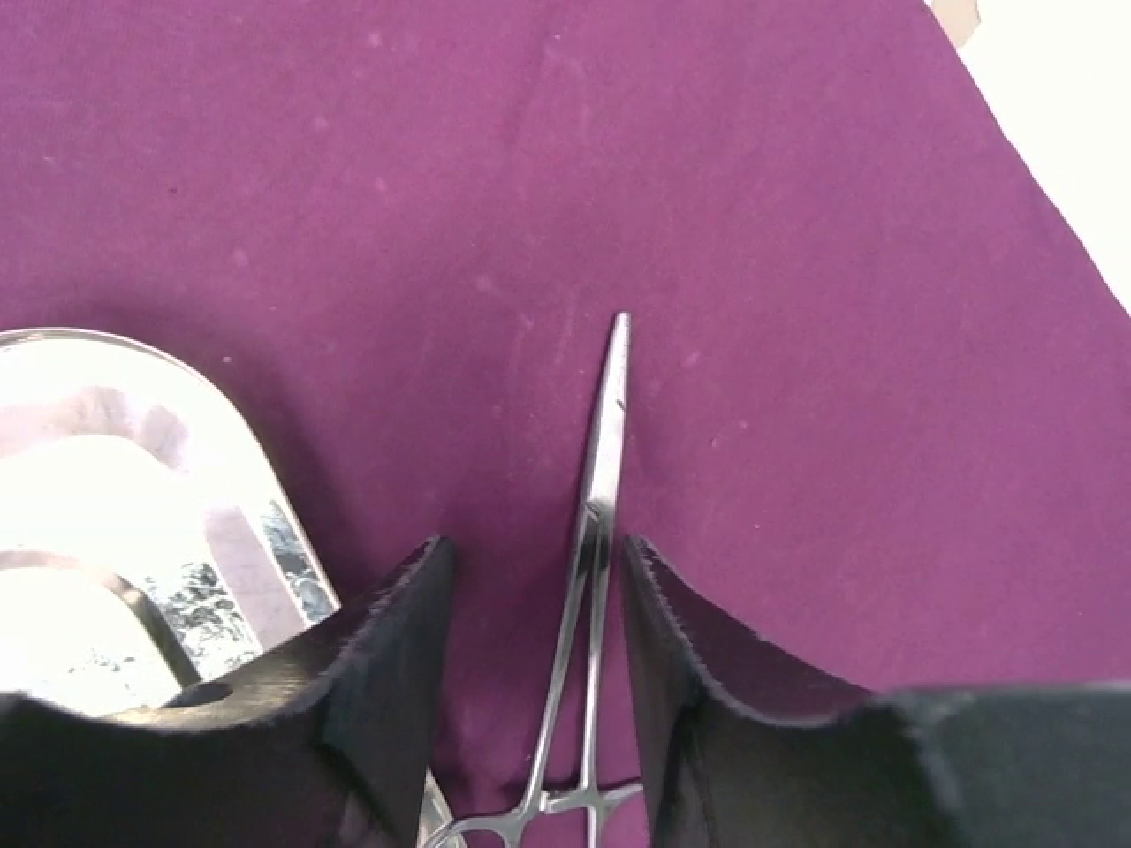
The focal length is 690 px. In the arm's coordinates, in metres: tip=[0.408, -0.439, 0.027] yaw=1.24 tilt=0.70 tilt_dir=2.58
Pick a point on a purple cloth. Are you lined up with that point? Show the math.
Purple cloth: at (386, 212)
Going straight down, the gripper lands at: (535, 535)
Gap right in the image: about -0.030 m
Gap up in the image: about 0.068 m
Image right, in the arm's axes = (cos(yaw), sin(yaw)) = (cos(1.24), sin(1.24)) = (0.325, 0.946)
Image up, in the arm's axes = (-sin(yaw), cos(yaw)) = (-0.946, 0.325)
Move = gap right * image right + gap up * image up = -0.030 * (0.325, 0.946) + 0.068 * (-0.946, 0.325) = (-0.074, -0.006) m
Goal = tip + move = (0.408, -0.439) + (-0.074, -0.006) = (0.334, -0.445) m
Distance to move = sqrt((-0.074)^2 + (-0.006)^2) = 0.074 m
Lined up (within 0.02 m)? 0.074 >= 0.02, so no
